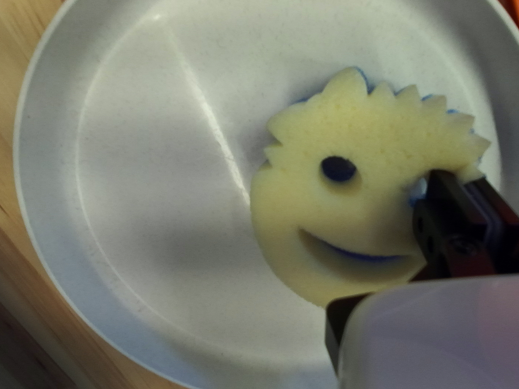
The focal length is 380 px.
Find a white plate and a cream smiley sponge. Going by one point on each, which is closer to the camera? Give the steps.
White plate: pixel (164, 73), depth ≈ 17.8 cm
Cream smiley sponge: pixel (363, 139), depth ≈ 14.5 cm
Compare the depths: 14.5 < 17.8
Closer to the camera: cream smiley sponge
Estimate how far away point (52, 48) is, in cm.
15.7
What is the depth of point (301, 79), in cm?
18.0
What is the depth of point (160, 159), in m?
0.195
